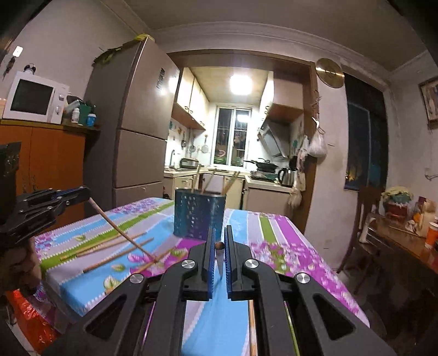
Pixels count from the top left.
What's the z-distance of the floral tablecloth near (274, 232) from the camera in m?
0.58
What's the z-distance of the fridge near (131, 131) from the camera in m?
0.91
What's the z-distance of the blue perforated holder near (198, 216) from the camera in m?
0.47
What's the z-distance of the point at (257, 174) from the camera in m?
2.23
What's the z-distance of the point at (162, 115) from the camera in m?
1.19
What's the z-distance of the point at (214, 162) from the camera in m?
3.74
